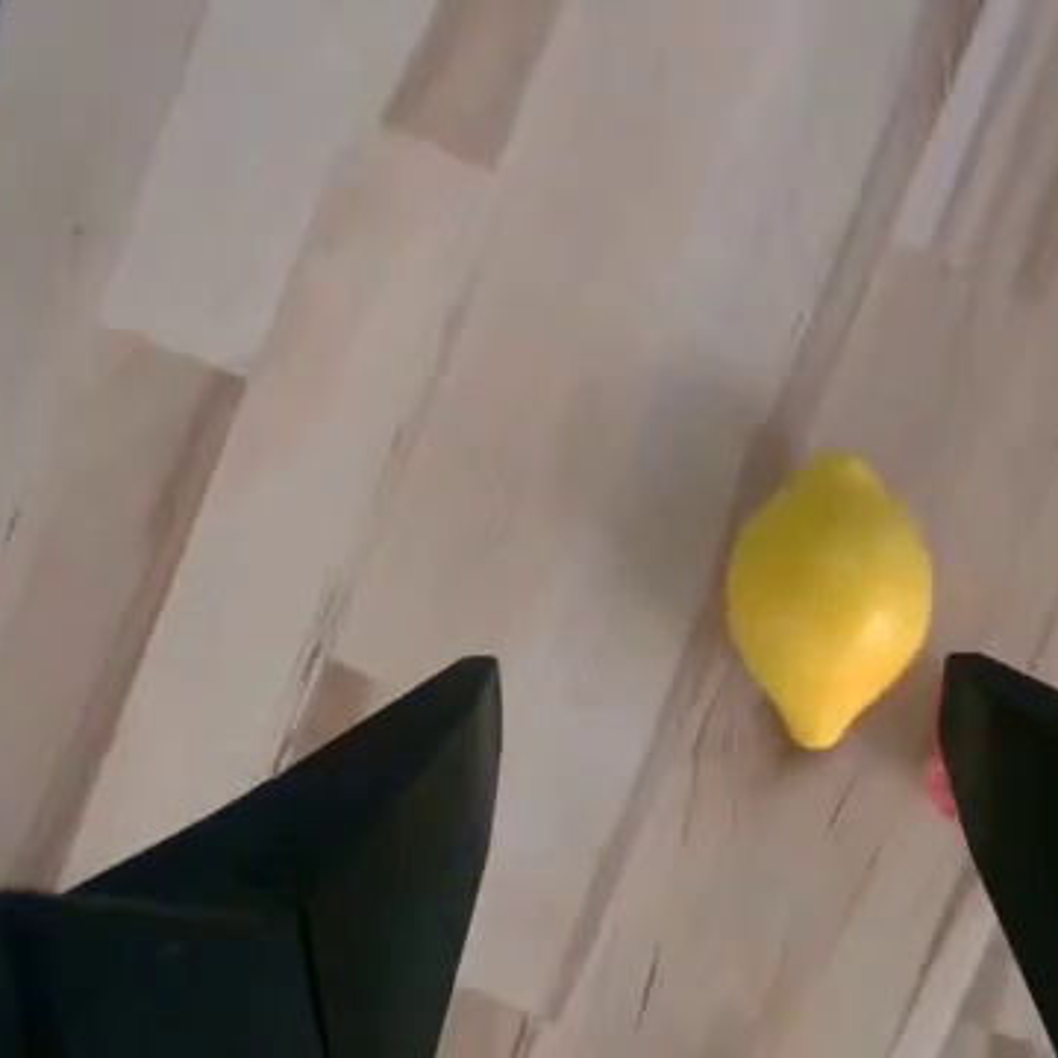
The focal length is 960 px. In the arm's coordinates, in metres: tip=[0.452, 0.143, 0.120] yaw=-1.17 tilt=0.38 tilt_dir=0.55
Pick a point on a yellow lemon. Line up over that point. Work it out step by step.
Yellow lemon: at (833, 568)
Spot straight below the gripper: (715, 620)
Gap right in the image ≈ 0.023 m
Gap up in the image ≈ 0.013 m
Image right, in the arm's axes = (cos(yaw), sin(yaw)) = (cos(-1.17), sin(-1.17)) = (0.390, -0.921)
Image up, in the arm's axes = (-sin(yaw), cos(yaw)) = (0.921, 0.390)
Move = gap right · image right + gap up · image up = 0.023 · (0.390, -0.921) + 0.013 · (0.921, 0.390) = (0.021, -0.016) m
Goal = tip + move = (0.452, 0.143) + (0.021, -0.016) = (0.473, 0.127) m
Length of the move = √(0.021² + (-0.016)²) = 0.026 m
Lined up to begin with (within 0.02 m)? 0.026 ≥ 0.02, so no
